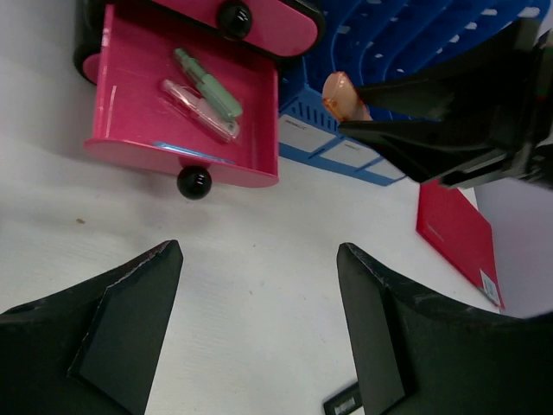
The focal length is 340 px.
Do you disagree or agree: the gripper isn't to the left of the black knob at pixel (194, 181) in the wrist camera image.
Answer:
agree
In the camera image, if the gripper moves a little to the right, is it moving away from or toward the black knob?
Answer:
away from
